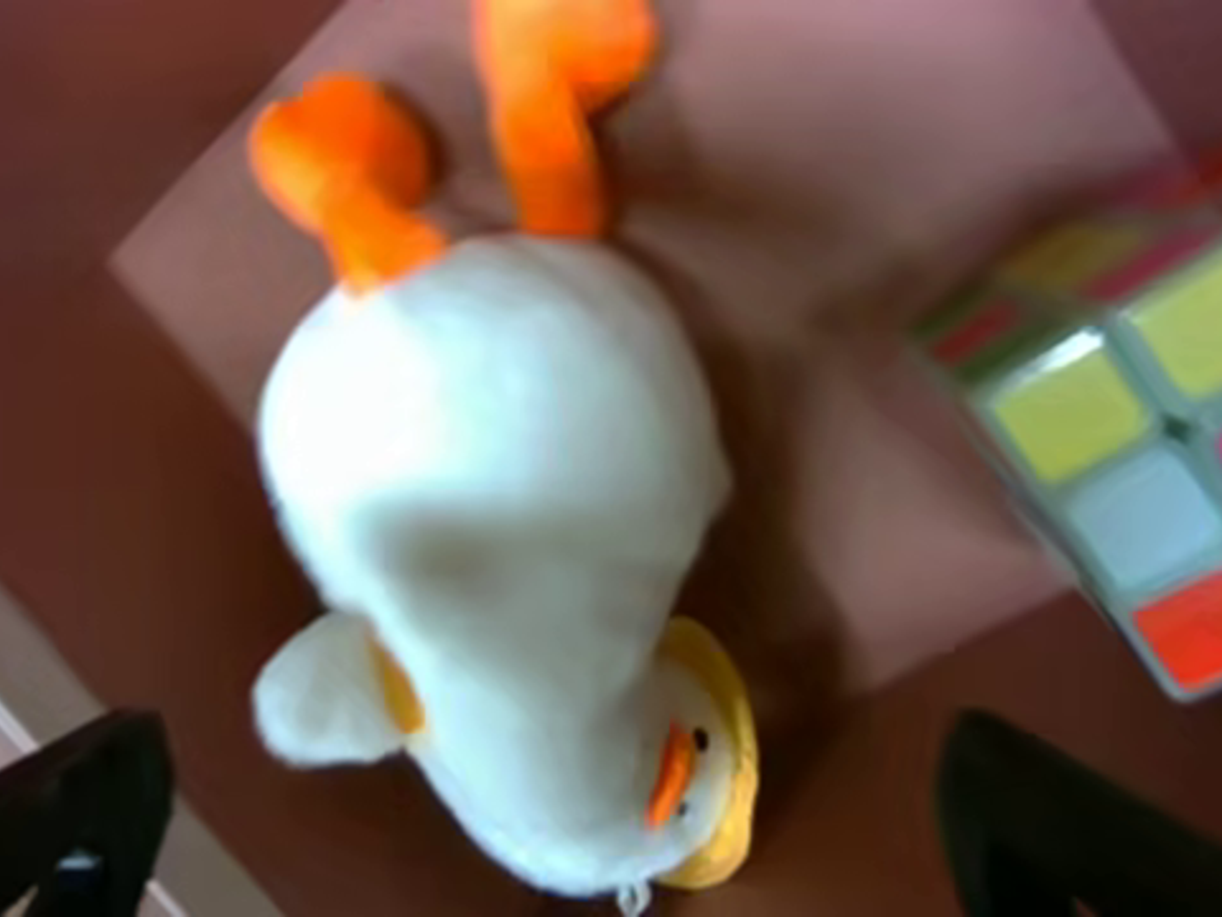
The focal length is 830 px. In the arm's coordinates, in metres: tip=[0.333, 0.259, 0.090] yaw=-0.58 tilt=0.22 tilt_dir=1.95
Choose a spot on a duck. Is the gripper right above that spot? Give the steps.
Duck: pixel (492, 462)
Spot straight below the gripper: (582, 614)
Gap right in the picture ≈ -0.014 m
Gap up in the picture ≈ 0.025 m
Picture right, in the arm's axes = (cos(yaw), sin(yaw)) = (cos(-0.58), sin(-0.58)) = (0.836, -0.548)
Picture up, in the arm's axes = (-sin(yaw), cos(yaw)) = (0.548, 0.836)
Move = gap right * picture right + gap up * picture up = -0.014 * (0.836, -0.548) + 0.025 * (0.548, 0.836) = (0.002, 0.029) m
Target = tip + move = (0.333, 0.259) + (0.002, 0.029) = (0.335, 0.288) m
Length of the move = sqrt(0.002^2 + 0.029^2) = 0.029 m
Lined up (within 0.02 m)? 0.029 >= 0.02, so no
